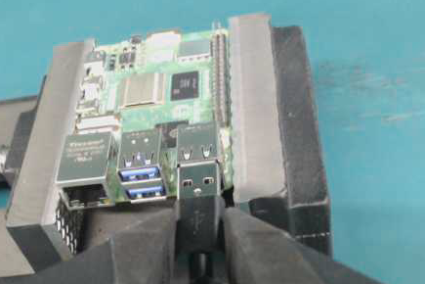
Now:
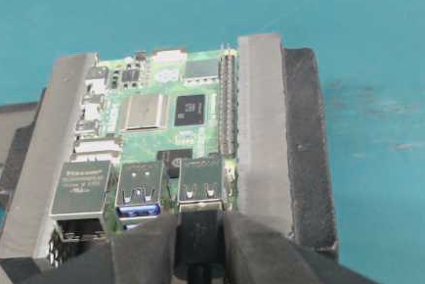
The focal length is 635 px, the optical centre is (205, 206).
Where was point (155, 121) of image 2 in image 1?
[152, 97]
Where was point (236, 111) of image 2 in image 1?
[229, 84]
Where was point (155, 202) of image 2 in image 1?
[155, 164]
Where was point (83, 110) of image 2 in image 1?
[83, 91]
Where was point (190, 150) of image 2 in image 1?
[186, 121]
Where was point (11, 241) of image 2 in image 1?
[19, 211]
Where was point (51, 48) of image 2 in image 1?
[49, 46]
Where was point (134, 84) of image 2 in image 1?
[130, 65]
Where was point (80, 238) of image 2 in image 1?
[85, 205]
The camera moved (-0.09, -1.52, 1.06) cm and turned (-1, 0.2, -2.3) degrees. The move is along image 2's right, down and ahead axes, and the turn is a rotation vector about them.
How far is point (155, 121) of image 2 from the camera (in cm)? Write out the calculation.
Same point in image 1: (152, 97)
Lens distortion: small
With the camera's turn undone = (152, 97) rotated by (1, -0.2, 2.3) degrees = (154, 83)
Disparity in y = 83 - 121 = -38 px
Pixels from centre = 83 - 206 = -123 px
Depth = (focal length * move down - pixels from centre * move ahead) / disparity = (635 * (-1.52) - (-123) * 1.06) / (-38) = (-965.2 - (-130.38)) / (-38) = -834.82 / (-38) = 22.0 cm
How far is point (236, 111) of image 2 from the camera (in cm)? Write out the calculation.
Same point in image 1: (229, 84)
Lens distortion: small
With the camera's turn undone = (229, 84) rotated by (1, -0.2, 2.3) degrees = (232, 74)
Disparity in y = 74 - 111 = -37 px
Pixels from centre = 74 - 206 = -132 px
Depth = (focal length * move down - pixels from centre * move ahead) / disparity = (635 * (-1.52) - (-132) * 1.06) / (-37) = (-965.2 - (-139.92)) / (-37) = -825.28 / (-37) = 22.3 cm
